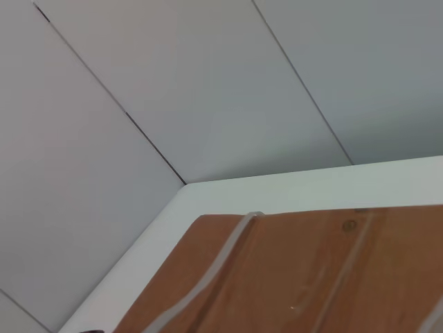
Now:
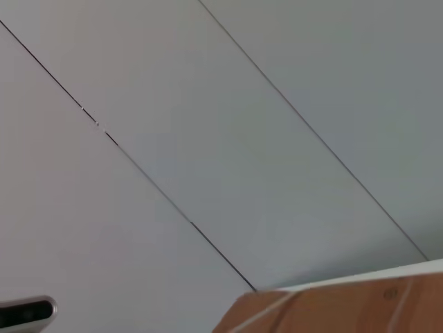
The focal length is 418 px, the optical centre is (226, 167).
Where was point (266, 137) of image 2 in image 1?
[212, 12]
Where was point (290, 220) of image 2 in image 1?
[227, 111]
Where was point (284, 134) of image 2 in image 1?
[231, 12]
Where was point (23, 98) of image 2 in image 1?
out of view
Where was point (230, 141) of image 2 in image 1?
[169, 11]
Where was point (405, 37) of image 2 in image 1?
out of view
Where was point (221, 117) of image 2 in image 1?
out of view
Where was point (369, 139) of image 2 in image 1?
[322, 30]
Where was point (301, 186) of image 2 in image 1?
[243, 75]
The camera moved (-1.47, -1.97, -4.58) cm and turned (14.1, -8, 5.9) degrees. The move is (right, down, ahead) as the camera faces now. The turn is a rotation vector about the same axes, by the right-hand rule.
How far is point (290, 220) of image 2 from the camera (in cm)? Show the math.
Same point in image 1: (227, 111)
Lens distortion: small
Corrected for the turn = (227, 111) rotated by (-14.1, 8, -5.9) degrees = (285, 211)
Disparity in y = 211 - 220 = -9 px, too small to triangulate
Depth ≈ 74.7 cm
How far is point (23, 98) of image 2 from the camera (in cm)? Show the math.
Same point in image 1: out of view, so can't triangulate
Depth ≈ 72.7 cm
